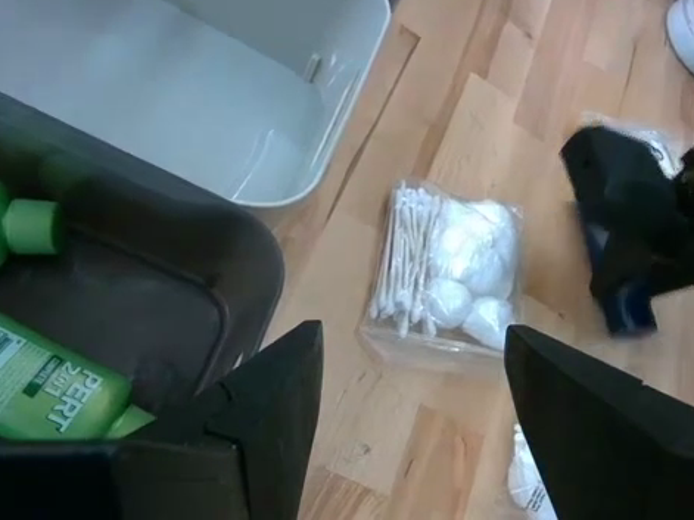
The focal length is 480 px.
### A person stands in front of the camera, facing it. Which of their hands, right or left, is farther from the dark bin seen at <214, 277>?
left

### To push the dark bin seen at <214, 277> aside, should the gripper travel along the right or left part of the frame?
left

